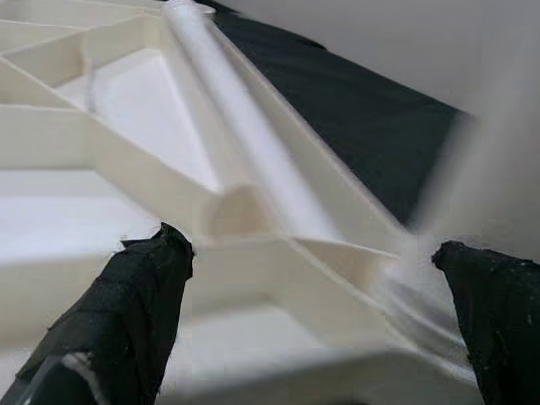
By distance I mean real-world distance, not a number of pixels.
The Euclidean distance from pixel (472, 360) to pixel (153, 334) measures 6.6 cm.
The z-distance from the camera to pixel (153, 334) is 7.8 cm.
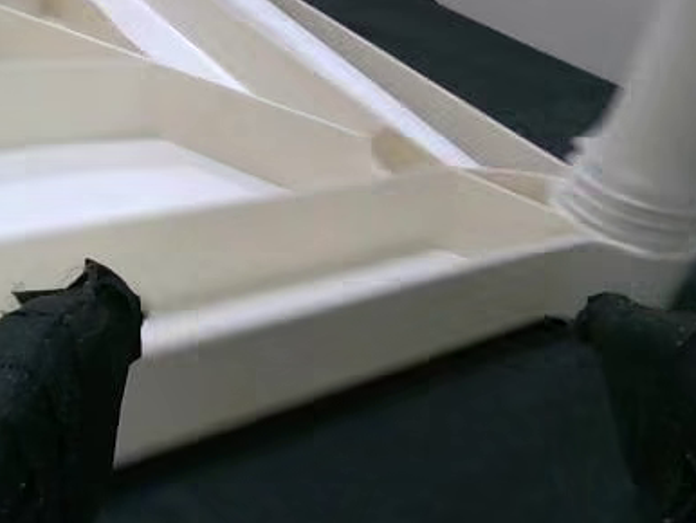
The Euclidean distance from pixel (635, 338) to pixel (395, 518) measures 11.2 cm.
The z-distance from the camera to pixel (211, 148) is 30.1 cm.
